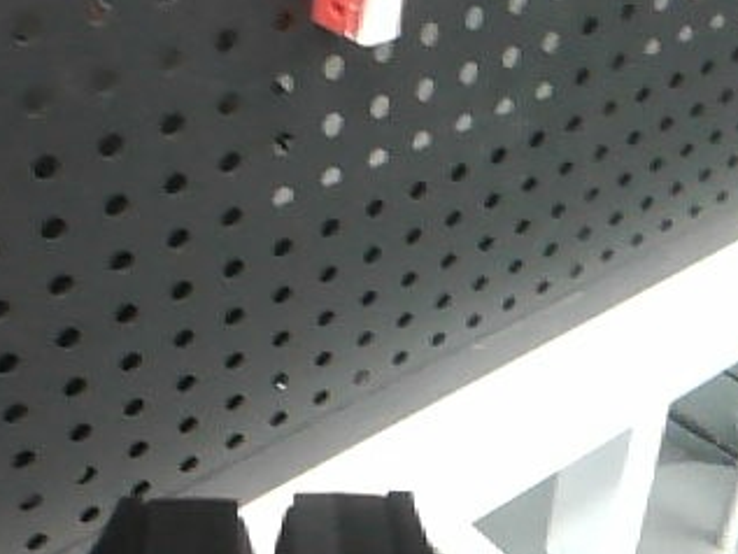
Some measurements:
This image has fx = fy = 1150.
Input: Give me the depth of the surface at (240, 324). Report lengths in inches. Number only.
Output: 12.2
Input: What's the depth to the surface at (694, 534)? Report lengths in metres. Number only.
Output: 1.441
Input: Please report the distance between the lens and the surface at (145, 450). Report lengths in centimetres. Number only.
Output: 30.9
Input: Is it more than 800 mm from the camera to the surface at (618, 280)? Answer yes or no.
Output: No.
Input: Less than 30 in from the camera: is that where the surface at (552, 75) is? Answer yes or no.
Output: Yes.
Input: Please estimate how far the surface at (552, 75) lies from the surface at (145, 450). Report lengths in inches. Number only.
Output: 6.4
